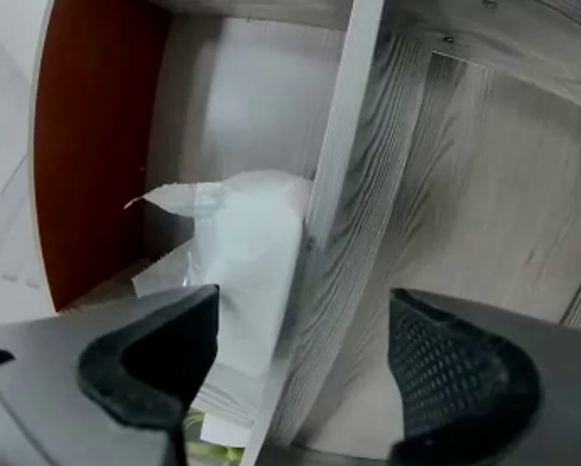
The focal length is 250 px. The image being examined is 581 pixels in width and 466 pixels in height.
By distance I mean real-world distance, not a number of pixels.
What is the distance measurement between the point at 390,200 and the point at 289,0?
189mm

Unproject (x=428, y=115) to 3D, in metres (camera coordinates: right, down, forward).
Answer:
(0.124, -0.100, 0.192)

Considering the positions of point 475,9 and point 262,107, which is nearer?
point 475,9

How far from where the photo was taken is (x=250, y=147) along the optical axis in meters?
0.24

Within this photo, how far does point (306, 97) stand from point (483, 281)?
27.2 cm

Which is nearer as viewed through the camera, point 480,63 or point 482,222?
point 480,63

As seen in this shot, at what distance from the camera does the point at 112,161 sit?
0.723 ft

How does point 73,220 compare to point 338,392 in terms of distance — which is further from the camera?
point 338,392

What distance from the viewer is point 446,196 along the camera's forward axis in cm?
21.8

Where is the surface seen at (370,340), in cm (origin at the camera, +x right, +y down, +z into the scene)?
(9.3, 13.1, 29.8)

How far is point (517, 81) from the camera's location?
15.9cm

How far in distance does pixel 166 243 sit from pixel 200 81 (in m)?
0.20

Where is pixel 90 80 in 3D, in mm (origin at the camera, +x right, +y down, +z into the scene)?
(-171, -117, 157)

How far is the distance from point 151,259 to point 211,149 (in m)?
0.17

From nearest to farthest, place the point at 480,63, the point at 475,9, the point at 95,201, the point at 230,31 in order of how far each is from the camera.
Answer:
the point at 475,9
the point at 480,63
the point at 230,31
the point at 95,201

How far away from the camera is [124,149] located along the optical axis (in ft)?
0.75

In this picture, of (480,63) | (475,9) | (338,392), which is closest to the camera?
(475,9)

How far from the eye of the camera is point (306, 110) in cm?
21.2

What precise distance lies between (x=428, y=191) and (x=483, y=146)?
0.07 meters

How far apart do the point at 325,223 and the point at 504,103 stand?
22.4cm

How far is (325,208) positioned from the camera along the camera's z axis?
10.3 cm

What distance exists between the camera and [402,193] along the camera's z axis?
0.740ft

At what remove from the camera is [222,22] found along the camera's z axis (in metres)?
0.19
